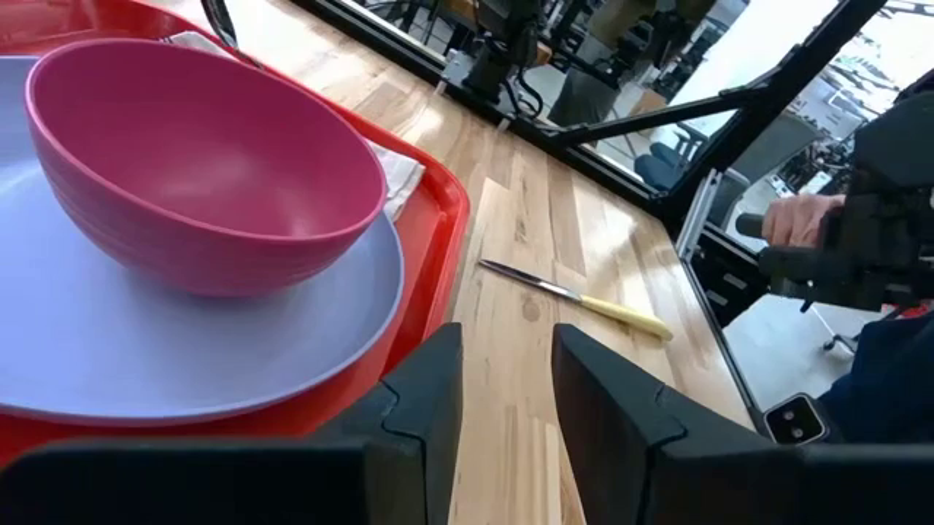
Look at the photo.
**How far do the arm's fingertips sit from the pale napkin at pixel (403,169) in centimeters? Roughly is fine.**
37

